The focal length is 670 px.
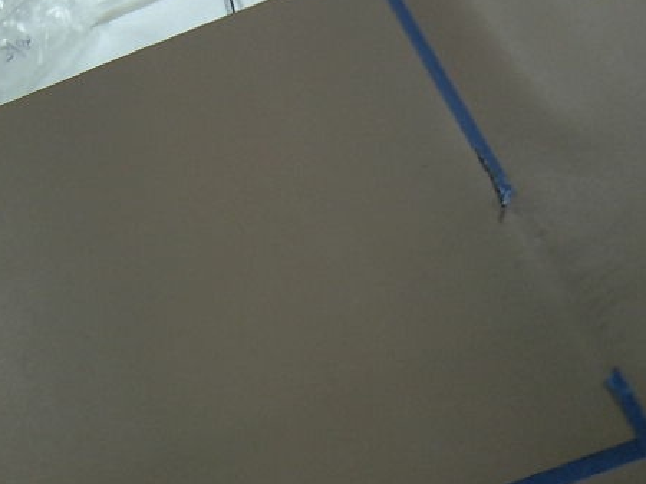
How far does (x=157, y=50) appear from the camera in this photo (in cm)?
53.0

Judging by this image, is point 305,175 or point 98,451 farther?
point 305,175

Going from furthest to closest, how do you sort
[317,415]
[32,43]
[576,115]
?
[32,43] > [576,115] > [317,415]

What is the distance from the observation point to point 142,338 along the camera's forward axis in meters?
0.415

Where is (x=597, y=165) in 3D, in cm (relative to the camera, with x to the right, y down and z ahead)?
(16.6, -4.6, 41.2)

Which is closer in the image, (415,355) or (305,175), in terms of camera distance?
(415,355)

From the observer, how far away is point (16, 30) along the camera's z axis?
2.327ft

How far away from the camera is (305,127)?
46.8 centimetres

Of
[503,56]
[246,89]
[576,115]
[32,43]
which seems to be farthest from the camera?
[32,43]

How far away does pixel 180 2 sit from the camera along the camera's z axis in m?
0.707

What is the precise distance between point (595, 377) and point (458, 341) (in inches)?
2.87

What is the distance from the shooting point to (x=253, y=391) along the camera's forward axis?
0.384 m

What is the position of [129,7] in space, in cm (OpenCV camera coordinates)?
(-20.3, -24.6, 71.3)

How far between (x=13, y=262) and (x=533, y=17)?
1.307ft

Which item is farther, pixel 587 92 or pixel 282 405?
pixel 587 92

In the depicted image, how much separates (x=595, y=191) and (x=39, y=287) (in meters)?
0.362

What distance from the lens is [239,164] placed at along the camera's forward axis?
1.522ft

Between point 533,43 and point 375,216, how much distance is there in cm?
16.5

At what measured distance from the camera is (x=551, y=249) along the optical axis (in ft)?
1.287

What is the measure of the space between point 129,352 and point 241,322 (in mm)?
74

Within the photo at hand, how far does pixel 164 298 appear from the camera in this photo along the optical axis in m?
0.425

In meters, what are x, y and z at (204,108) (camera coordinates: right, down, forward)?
(-0.087, -0.097, 0.493)

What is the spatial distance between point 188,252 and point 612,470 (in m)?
0.278
